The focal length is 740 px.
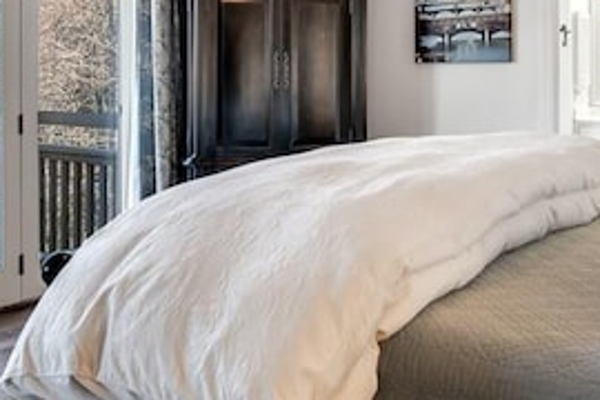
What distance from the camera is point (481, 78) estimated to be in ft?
14.4

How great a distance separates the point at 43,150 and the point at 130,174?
0.58 meters

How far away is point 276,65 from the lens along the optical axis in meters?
4.27

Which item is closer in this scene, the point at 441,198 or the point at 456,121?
the point at 441,198

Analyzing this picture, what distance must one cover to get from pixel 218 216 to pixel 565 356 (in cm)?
61

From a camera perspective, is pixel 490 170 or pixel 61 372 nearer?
pixel 61 372

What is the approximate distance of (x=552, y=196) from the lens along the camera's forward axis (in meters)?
1.93

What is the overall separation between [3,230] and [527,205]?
2.90m

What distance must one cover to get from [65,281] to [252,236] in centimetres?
38

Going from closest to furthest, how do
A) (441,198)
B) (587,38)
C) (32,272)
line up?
(441,198), (32,272), (587,38)

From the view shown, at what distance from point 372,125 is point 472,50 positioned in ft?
2.68

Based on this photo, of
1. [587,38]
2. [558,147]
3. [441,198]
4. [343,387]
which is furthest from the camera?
[587,38]

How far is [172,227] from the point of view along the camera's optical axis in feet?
4.58

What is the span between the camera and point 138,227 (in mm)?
1456

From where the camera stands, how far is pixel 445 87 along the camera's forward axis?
4510 mm

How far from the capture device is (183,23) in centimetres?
434

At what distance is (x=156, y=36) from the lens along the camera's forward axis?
13.8 feet

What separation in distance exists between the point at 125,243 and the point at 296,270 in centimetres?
39

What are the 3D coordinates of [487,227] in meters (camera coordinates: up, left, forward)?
(-0.05, -0.37, 1.55)

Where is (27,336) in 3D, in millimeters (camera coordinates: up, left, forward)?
(-250, 506, 1387)

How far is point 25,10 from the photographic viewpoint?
146 inches

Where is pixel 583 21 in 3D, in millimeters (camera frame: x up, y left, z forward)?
(1299, -2025, 5408)
